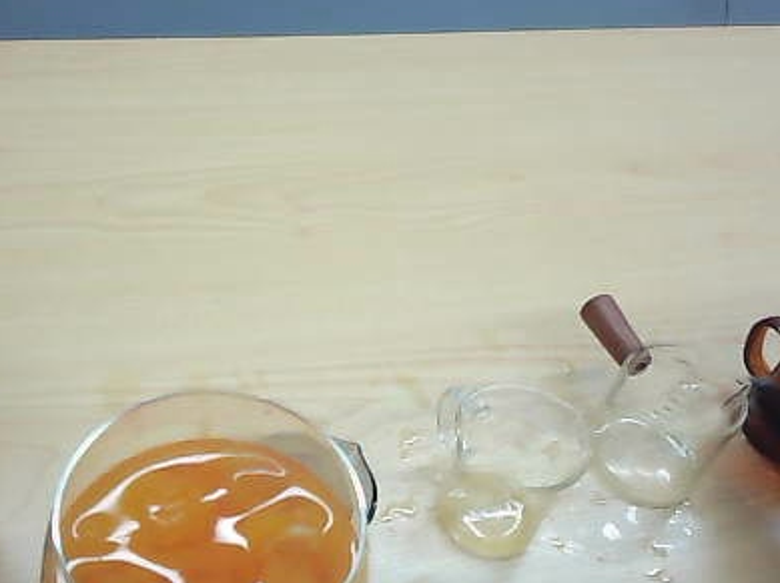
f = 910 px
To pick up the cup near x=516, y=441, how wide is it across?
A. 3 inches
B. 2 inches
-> A
